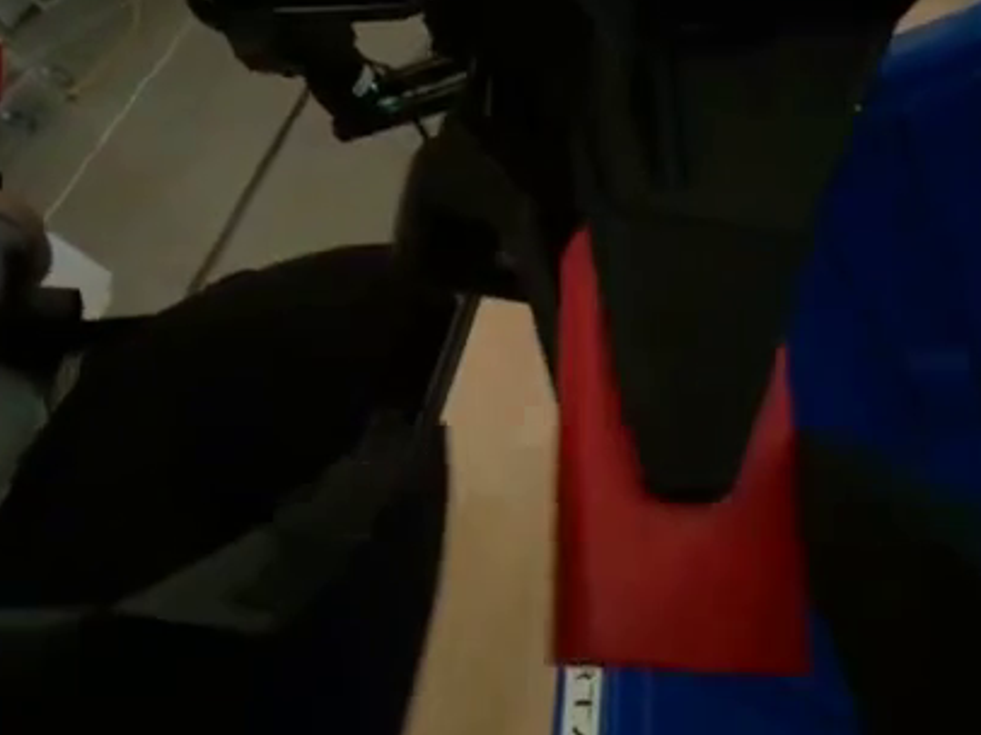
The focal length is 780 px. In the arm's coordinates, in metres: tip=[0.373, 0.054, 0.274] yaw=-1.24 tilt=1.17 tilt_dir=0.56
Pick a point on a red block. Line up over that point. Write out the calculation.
Red block: pixel (677, 562)
Going straight down, the gripper lands at: (628, 454)
Gap right in the picture ≈ 0.005 m
Gap up in the picture ≈ -0.019 m
Picture right, in the arm's axes = (cos(yaw), sin(yaw)) = (cos(-1.24), sin(-1.24)) = (0.325, -0.946)
Picture up, in the arm's axes = (-sin(yaw), cos(yaw)) = (0.946, 0.325)
Move = gap right * picture right + gap up * picture up = 0.005 * (0.325, -0.946) + (-0.019) * (0.946, 0.325) = (-0.016, -0.011) m
Goal = tip + move = (0.373, 0.054) + (-0.016, -0.011) = (0.357, 0.043) m
Length of the move = sqrt((-0.016)^2 + (-0.011)^2) = 0.019 m
Already lined up (within 0.02 m)? 0.019 < 0.02, so yes
